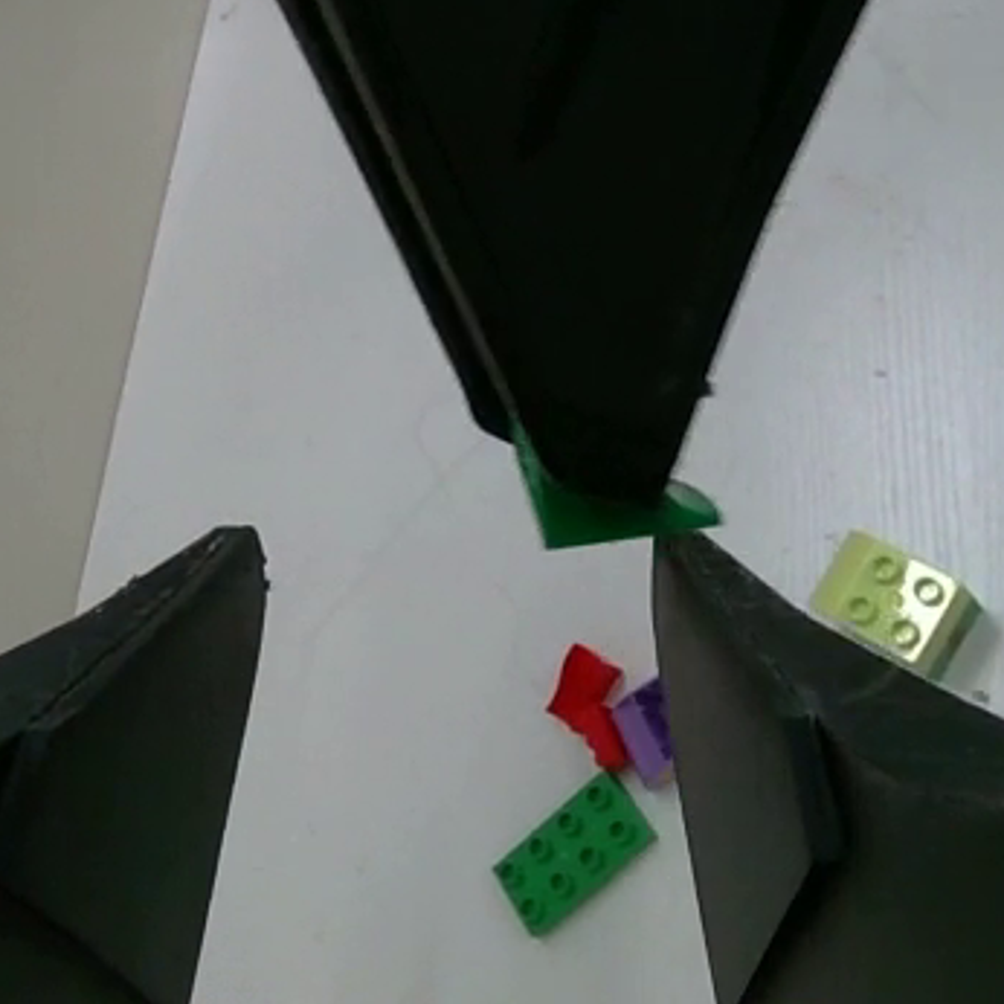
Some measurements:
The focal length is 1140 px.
At its longest, the green plate seen at (575, 851) measures roughly 6.4 cm.
The held green lego seen at (607, 500) sits 11.7 cm from the camera.
Of the yellow-green brick seen at (898, 602) and the green plate seen at (575, 851), the camera is farther from the green plate.
A gripper closing on the green plate seen at (575, 851) needs an opening of about 3.4 cm.
